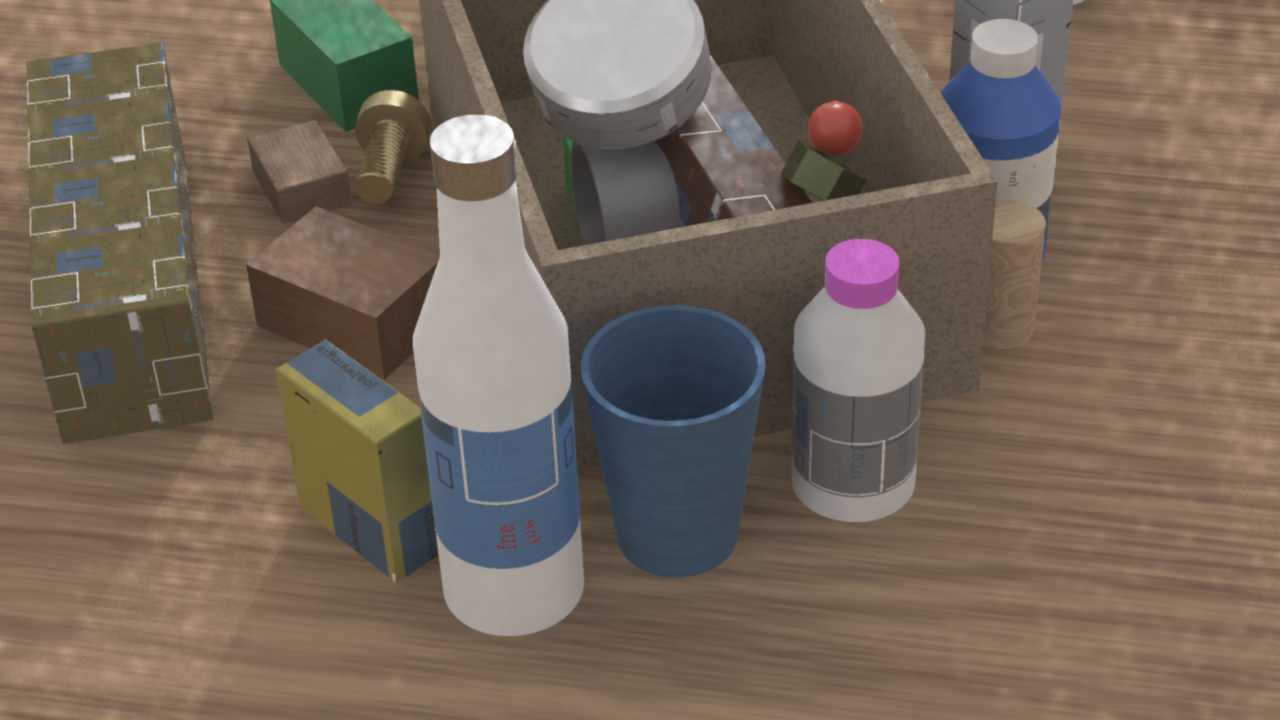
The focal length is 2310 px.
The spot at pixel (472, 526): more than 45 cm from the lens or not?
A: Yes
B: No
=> A
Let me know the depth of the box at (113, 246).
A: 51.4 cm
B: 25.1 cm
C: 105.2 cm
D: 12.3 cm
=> C
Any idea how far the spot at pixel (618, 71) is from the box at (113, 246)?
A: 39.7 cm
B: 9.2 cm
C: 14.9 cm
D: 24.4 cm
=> D
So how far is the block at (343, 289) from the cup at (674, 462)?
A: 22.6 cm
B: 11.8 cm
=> A
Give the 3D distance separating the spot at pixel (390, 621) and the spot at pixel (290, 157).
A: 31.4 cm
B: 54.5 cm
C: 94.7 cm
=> A
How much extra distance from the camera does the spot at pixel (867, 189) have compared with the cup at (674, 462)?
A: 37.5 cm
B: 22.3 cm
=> B
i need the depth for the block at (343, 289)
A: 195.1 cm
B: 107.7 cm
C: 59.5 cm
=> B
